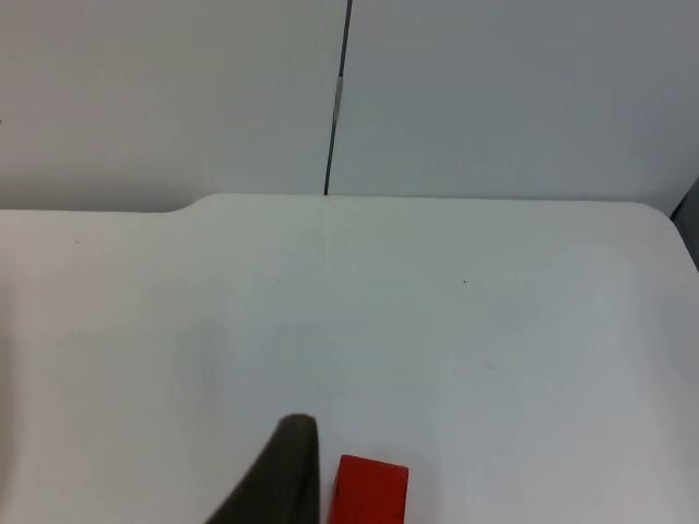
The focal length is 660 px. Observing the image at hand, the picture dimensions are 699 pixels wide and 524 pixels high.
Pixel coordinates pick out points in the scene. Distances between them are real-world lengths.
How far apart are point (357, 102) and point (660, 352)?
0.357 meters

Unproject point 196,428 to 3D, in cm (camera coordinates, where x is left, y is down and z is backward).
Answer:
(11.7, 11.4, -51.5)

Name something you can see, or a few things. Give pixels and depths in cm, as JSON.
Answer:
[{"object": "grey partition wall", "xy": [492, 98], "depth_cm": 60.2}, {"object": "small red block", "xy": [370, 495], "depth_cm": 44.7}]

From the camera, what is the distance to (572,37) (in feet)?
1.822

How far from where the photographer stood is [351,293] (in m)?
0.616

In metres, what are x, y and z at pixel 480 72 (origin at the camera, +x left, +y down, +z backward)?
(-0.113, -0.180, -0.577)

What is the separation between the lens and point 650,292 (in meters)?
0.661

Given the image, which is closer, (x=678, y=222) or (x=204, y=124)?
(x=204, y=124)

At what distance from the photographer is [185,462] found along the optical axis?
0.497 m

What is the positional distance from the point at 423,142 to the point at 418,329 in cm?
18.1

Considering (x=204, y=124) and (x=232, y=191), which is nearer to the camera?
(x=204, y=124)

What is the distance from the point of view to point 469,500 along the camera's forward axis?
0.504 m

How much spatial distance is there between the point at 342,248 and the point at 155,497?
0.285m

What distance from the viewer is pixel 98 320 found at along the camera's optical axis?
56.6 cm

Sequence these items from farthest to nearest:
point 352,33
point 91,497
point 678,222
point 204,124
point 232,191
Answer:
point 678,222 > point 232,191 > point 204,124 > point 352,33 > point 91,497

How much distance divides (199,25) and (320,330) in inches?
10.47

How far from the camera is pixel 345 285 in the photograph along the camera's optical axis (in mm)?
621

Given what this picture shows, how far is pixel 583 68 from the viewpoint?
58.3 centimetres
